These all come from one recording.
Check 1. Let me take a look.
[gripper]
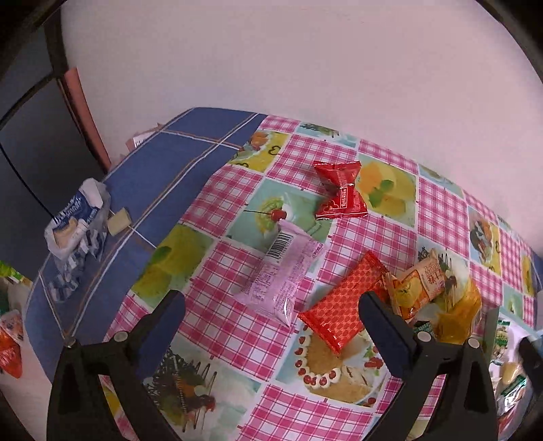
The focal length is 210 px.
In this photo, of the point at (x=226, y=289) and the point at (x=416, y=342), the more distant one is the point at (x=226, y=289).
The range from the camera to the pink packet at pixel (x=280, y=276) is eight inches.
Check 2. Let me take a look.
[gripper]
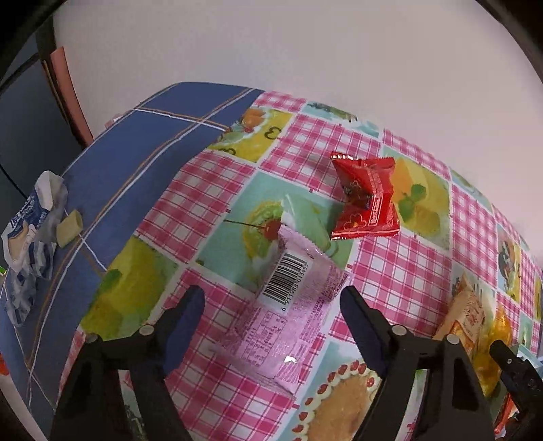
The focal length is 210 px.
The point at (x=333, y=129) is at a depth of ten inches.
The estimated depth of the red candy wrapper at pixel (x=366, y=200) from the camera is six inches.
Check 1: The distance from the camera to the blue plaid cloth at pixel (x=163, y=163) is fourteen inches.
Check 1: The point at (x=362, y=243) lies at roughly ten inches from the camera.
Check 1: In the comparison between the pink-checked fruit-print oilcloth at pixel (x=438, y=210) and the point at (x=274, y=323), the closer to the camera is the point at (x=274, y=323).
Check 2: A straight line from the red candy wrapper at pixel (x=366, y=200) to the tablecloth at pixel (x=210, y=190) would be six inches long.
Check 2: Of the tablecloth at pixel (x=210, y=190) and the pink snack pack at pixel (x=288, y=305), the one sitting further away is the tablecloth.
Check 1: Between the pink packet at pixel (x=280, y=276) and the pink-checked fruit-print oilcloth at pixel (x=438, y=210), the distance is twelve inches.
